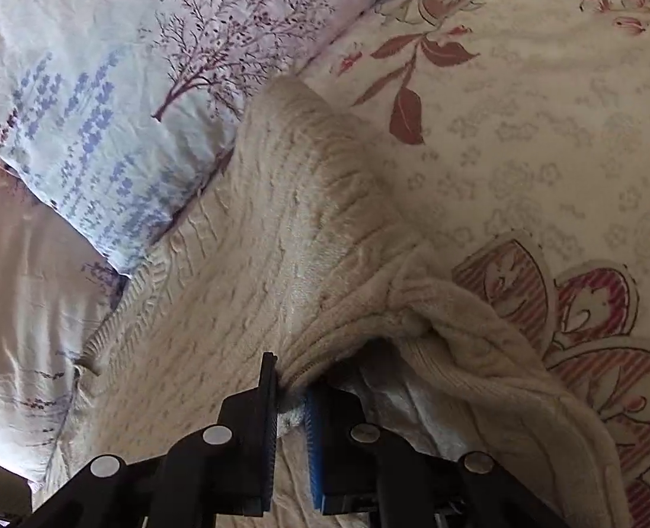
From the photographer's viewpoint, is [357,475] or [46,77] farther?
[46,77]

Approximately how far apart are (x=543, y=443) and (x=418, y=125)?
124 mm

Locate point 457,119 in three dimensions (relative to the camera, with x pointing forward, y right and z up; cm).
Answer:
(12.8, 5.2, 5.6)

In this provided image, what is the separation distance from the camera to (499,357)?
8.1cm

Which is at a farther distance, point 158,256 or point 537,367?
point 158,256

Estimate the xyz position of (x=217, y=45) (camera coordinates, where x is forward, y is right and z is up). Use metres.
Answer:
(0.188, -0.062, 0.135)

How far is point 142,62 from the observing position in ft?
0.613

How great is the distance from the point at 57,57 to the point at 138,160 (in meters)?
0.108

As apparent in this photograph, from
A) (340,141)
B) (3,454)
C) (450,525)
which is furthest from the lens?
(3,454)

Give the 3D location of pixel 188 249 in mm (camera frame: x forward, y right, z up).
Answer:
(234, -92, 10)

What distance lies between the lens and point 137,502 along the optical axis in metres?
0.060

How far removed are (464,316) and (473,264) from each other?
26 millimetres

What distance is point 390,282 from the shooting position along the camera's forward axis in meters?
0.099

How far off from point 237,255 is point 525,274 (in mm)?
138

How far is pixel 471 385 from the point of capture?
8.2cm

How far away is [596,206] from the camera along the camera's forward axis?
0.081m

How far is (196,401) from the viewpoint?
0.547ft

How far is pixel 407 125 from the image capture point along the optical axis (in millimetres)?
147

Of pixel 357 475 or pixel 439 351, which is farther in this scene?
pixel 439 351

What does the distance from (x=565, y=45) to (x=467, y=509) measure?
15.5cm

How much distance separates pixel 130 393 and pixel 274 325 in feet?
0.548

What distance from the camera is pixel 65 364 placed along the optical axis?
1.056ft

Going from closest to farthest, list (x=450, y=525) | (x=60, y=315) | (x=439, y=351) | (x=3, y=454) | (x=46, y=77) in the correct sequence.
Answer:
(x=450, y=525), (x=439, y=351), (x=46, y=77), (x=60, y=315), (x=3, y=454)
